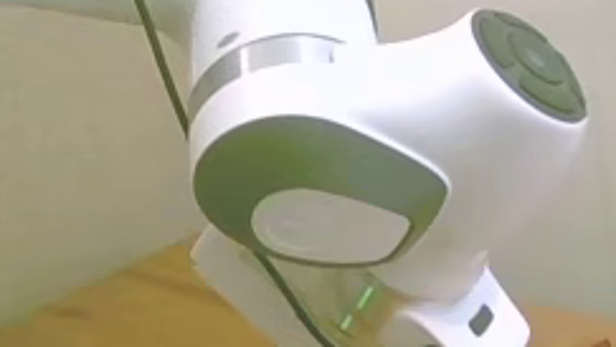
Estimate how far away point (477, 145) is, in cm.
43.5
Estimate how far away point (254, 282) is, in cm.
58.4
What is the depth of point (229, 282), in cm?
59.6
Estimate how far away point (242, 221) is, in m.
0.431
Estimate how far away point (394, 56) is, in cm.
43.6
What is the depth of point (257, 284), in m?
0.584
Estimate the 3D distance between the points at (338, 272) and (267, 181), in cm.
11.5
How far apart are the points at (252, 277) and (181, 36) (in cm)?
15.5
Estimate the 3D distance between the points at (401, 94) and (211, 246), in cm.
21.3
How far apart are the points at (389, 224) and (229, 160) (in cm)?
7.5
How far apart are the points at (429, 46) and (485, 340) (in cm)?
17.4
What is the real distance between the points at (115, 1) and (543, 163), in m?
0.219
